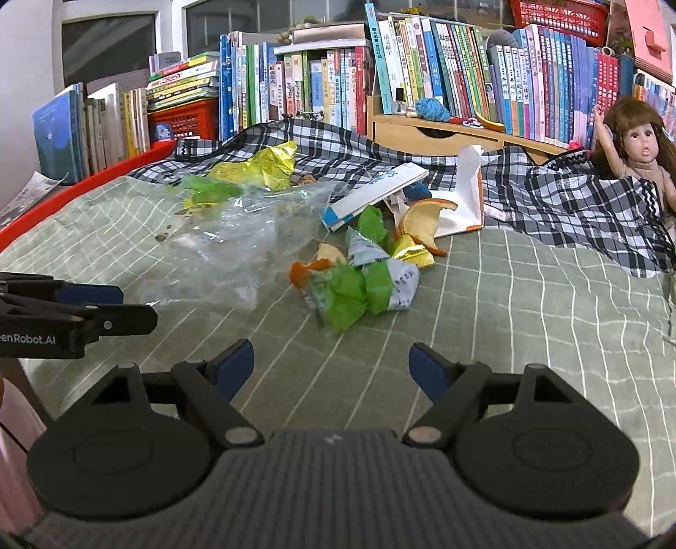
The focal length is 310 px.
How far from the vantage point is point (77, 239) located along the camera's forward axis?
0.34m

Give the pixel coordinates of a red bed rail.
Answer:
(85, 188)

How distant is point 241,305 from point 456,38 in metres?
0.59

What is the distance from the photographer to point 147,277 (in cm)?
26.5

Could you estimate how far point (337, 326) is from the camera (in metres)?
0.20

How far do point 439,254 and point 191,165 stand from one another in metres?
0.55

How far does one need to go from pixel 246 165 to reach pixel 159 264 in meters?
0.18

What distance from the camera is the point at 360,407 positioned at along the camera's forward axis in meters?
0.16

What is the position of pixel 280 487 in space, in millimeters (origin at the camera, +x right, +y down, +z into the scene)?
(-8, 34, 40)

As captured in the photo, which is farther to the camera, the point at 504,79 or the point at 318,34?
the point at 318,34

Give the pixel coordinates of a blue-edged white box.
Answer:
(374,197)

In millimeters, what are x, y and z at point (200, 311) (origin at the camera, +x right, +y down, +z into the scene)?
(-104, 33, 229)

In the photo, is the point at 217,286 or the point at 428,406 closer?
the point at 428,406

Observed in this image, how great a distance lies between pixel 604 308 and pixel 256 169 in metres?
0.42

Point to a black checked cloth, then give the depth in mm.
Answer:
(571, 203), 390 mm

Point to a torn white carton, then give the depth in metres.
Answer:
[465,194], 0.325 metres

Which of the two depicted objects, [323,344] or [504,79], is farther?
[504,79]

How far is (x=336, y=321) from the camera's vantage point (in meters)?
0.20

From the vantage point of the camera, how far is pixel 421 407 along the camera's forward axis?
159 millimetres

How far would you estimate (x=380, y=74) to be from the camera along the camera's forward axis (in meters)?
0.52

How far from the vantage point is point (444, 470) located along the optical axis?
4.4 cm

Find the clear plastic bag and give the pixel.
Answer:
[237, 254]
